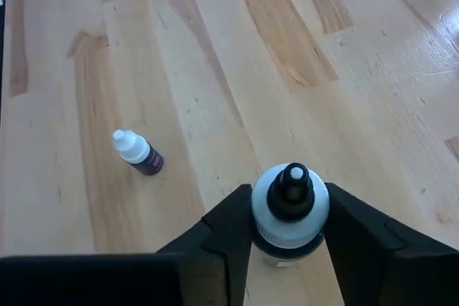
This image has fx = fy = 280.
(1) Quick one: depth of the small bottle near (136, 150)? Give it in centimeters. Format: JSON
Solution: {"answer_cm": 17}
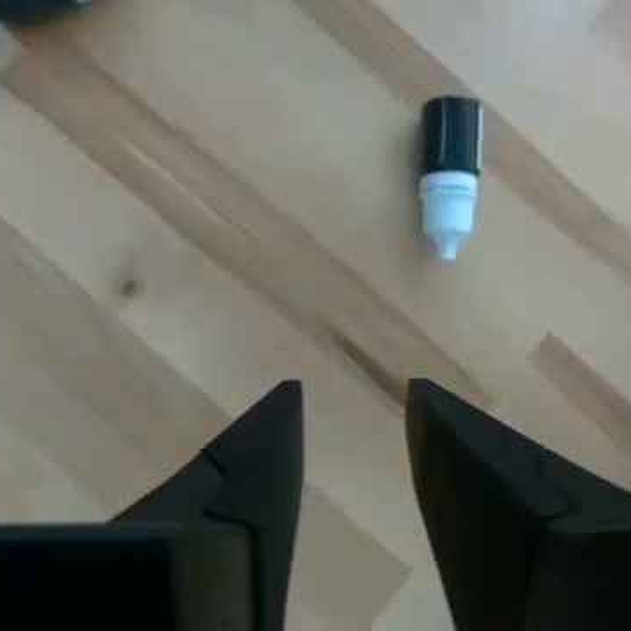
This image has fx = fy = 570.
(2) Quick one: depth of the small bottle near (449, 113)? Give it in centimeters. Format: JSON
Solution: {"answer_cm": 17}
